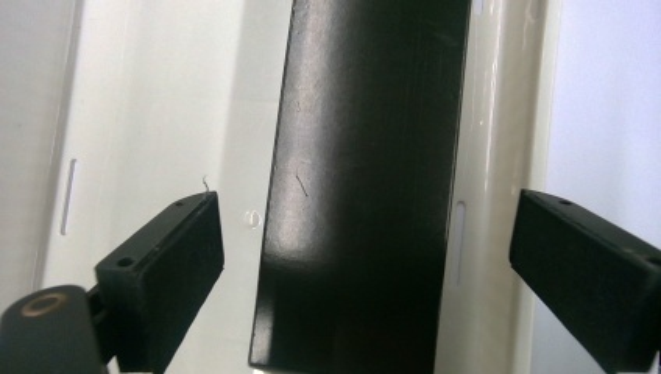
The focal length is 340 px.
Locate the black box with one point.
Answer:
(367,156)

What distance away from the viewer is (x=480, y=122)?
0.141 meters

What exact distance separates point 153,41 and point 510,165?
0.549 ft

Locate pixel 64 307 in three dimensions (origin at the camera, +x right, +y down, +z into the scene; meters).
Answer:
(-0.046, 0.021, 0.057)

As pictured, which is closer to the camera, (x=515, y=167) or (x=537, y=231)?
(x=537, y=231)

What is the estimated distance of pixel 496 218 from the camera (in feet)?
0.454

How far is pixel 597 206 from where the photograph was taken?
13.8 centimetres

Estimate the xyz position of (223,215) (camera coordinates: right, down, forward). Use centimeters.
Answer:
(-4.7, 1.3, 14.9)

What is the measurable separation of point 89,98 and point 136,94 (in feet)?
0.075

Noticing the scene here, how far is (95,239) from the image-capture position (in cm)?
15.3

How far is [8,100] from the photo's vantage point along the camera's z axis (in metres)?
0.136

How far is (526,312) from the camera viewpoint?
0.136 metres

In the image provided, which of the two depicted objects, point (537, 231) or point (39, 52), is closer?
point (537, 231)

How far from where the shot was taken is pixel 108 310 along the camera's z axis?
61 mm

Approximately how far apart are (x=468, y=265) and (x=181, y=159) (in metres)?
0.132

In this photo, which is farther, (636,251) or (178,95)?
(178,95)

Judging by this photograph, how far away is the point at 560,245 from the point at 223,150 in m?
0.127

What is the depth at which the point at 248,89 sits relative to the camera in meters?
0.150
